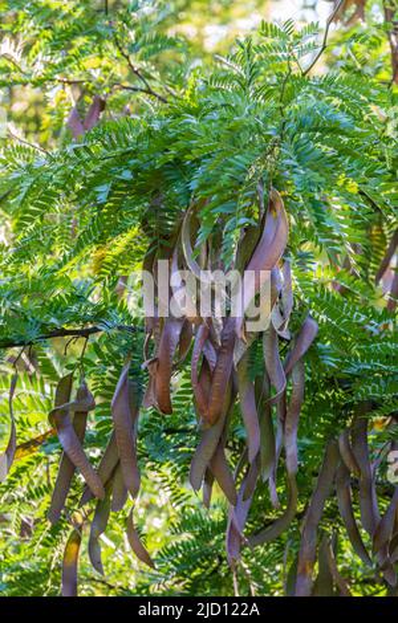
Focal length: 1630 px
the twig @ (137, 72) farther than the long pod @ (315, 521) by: 50 centimetres.
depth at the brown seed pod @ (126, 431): 133 centimetres.
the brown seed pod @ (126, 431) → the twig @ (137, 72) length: 71 centimetres.
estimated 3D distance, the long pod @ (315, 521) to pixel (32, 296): 32 centimetres.
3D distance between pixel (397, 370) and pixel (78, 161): 32 centimetres.
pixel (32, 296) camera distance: 138 centimetres.
